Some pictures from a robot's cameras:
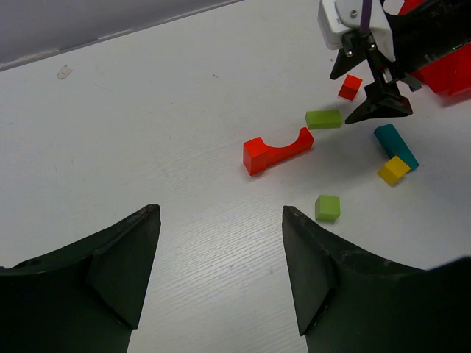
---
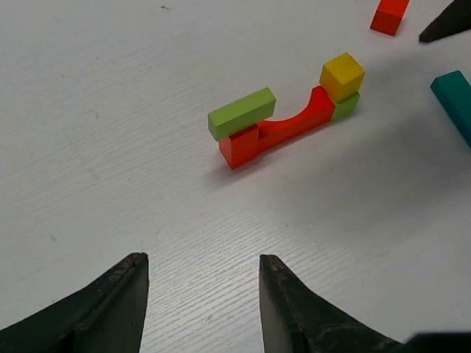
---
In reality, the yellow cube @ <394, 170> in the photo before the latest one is 0.034 m wide.
